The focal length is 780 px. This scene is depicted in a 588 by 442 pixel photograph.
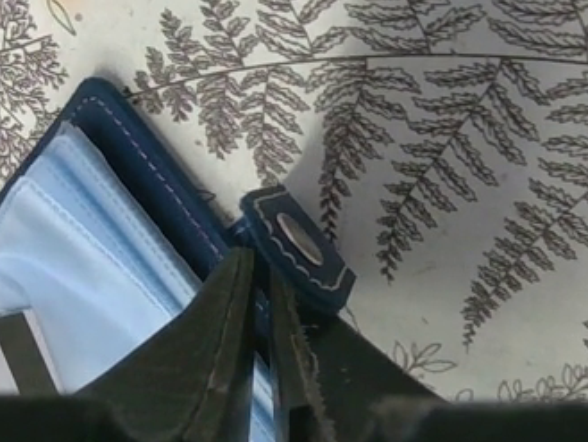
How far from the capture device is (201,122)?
15.2 centimetres

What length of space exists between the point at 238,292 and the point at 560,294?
0.054 m

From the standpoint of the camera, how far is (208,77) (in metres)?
0.148

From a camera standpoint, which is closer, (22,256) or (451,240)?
(451,240)

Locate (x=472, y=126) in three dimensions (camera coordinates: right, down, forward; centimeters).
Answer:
(2.9, -1.6, 12.9)

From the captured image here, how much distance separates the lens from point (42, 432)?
3.3cm

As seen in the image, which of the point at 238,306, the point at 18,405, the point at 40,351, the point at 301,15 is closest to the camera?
the point at 18,405

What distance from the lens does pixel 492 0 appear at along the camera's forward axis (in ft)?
0.396

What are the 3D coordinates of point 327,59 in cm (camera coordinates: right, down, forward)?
(0.6, -2.9, 13.6)

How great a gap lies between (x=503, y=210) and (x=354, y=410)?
0.065 metres

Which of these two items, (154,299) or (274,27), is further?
(154,299)

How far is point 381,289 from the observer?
0.146 metres

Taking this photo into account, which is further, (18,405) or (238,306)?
(238,306)

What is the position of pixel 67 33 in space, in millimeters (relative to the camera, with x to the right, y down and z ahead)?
(-48, -40, 160)

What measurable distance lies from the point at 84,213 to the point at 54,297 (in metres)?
0.026

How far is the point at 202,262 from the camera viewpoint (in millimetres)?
160

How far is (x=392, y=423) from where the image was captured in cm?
3.4

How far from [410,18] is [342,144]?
0.084ft

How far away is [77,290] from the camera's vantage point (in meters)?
0.178

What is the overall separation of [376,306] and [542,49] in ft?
0.185

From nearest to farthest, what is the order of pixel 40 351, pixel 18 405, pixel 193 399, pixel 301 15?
pixel 18 405
pixel 193 399
pixel 301 15
pixel 40 351

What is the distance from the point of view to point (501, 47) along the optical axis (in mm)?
122

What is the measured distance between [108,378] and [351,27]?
0.246 ft
